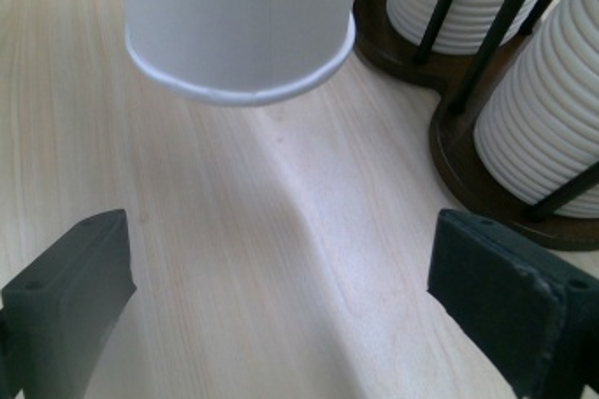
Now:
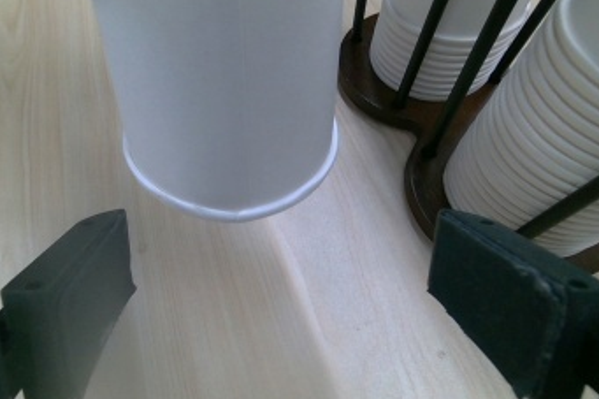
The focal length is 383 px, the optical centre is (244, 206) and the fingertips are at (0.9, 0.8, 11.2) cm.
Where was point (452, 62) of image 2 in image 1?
[483, 9]
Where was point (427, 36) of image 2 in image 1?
out of view
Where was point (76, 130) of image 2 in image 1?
[69, 97]
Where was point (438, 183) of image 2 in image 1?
[468, 141]
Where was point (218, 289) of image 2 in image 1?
[229, 259]
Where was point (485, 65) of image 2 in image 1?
[521, 12]
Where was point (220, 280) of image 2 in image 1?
[230, 250]
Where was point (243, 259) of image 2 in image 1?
[255, 226]
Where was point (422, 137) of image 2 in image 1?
[447, 95]
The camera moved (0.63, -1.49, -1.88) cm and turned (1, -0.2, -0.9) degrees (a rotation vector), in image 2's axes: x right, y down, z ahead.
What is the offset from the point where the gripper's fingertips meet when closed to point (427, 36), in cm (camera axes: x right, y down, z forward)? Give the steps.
Same point in image 1: out of view, so can't triangulate
Estimated depth: about 18.8 cm
Right of the camera: about 9.1 cm
Down from the camera: about -8.5 cm
Offset = (right, down, depth) - fingertips = (9.1, -8.5, 18.8) - (0.9, 0.8, 11.2) = (8.2, -9.3, 7.6) cm
Between the fingers? no
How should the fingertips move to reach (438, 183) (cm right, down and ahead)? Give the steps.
Same point in image 1: (468, 141)
Lens distortion: small
Without the rotation = (468, 141) rotated by (-1, 0.2, 0.9) degrees = (470, 151)
Parallax in x = 470 - 438 = 32 px
Pixels from centre = 470 - 244 = 226 px
Depth = (focal length * move right - pixels from centre * move ahead) / parallax = (383 * 0.63 - 226 * (-1.88)) / 32 = (241.29 - (-424.88)) / 32 = 666.17 / 32 = 20.8 cm
Right of the camera = (x - centre x) * depth / focal length = (438 - 244) * 20.8 / 383 = 10.5 cm
Down from the camera = (y - centre y) * depth / focal length = (183 - 206) * 20.8 / 383 = -1.2 cm
Offset = (right, down, depth) - fingertips = (10.5, -1.2, 20.8) - (0.9, 0.8, 11.2) = (9.6, -2.0, 9.6) cm
Between the fingers? no
